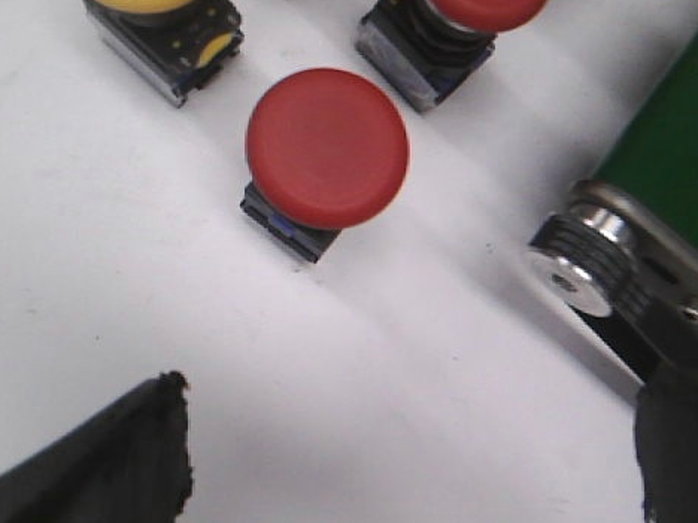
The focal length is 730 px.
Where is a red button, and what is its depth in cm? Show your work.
Position in the image: (327, 139)
Edge pixels: (246, 149), (407, 149)
Size in the image = 407 - 246 = 161 px
Actual size ~ 3.8 cm
Depth = focal length * actual size / size in the image = 730 * 3.8 / 161 = 17.2 cm
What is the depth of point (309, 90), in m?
0.171
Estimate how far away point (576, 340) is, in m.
0.256
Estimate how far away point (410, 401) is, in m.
0.242
